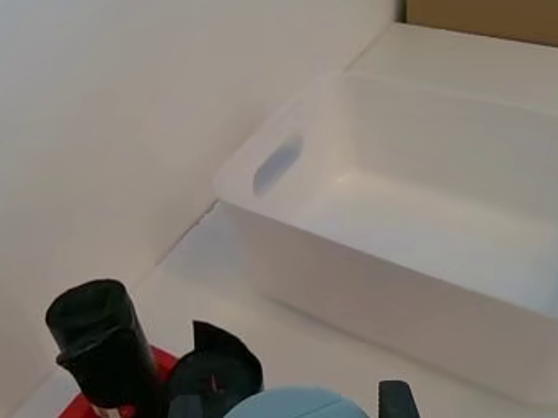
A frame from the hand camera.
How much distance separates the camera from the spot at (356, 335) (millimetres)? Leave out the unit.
513
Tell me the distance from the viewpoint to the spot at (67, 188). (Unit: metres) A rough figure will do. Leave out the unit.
0.49
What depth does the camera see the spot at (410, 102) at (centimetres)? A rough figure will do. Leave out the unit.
57
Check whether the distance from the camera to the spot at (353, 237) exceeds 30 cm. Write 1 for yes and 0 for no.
1
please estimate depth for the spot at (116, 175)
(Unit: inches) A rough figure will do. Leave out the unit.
21
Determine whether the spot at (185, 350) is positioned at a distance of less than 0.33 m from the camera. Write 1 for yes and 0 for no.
0
